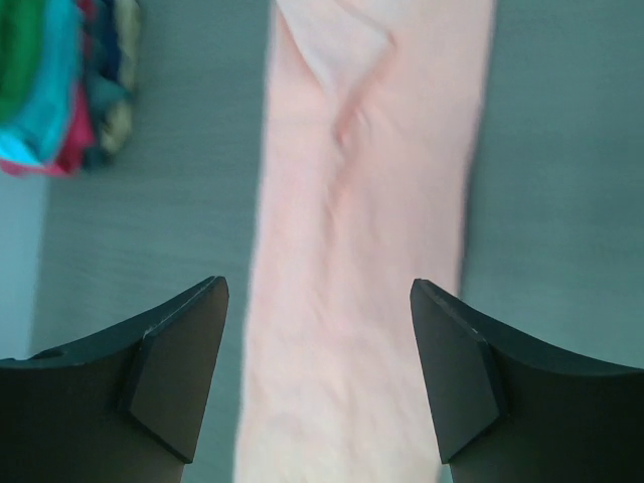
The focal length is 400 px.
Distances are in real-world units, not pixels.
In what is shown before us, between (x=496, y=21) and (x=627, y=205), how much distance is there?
174 mm

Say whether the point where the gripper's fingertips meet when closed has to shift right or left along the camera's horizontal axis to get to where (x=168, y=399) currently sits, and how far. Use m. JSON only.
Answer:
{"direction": "left", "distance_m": 0.035}

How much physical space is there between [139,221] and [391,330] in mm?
382

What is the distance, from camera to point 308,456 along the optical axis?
368 mm

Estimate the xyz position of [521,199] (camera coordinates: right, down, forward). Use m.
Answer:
(0.148, -0.031, 0.292)

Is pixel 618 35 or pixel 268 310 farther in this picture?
pixel 268 310

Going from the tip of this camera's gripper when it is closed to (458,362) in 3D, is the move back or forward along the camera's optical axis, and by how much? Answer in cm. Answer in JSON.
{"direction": "back", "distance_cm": 5.0}

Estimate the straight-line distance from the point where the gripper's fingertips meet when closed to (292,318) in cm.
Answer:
24.9

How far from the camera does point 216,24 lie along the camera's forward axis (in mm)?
489

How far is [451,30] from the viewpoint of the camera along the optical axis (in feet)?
1.080

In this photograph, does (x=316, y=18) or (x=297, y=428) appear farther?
(x=316, y=18)

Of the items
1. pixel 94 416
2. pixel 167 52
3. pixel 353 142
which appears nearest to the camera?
pixel 94 416

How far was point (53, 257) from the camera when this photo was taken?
65.2 centimetres

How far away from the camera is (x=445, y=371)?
0.110m

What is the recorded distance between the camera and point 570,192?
0.276 m

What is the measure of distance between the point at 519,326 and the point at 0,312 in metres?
0.775

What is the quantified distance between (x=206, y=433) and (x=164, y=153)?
350mm

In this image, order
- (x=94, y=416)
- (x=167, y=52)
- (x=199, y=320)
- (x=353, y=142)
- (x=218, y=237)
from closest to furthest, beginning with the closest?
(x=94, y=416) < (x=199, y=320) < (x=353, y=142) < (x=218, y=237) < (x=167, y=52)

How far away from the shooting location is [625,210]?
0.259 metres

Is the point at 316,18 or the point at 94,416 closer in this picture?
the point at 94,416

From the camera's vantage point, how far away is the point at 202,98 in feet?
1.607

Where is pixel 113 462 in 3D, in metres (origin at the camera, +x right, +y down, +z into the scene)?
(-0.041, 0.043, 0.075)

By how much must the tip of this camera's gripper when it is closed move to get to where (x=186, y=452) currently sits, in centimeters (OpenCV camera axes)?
(-3.6, 4.1, -4.0)

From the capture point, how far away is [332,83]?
15.33 inches

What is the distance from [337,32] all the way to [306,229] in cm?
19.9

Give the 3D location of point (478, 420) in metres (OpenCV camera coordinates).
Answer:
(0.034, 0.040, 0.087)

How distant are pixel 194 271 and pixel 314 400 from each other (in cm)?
21.0
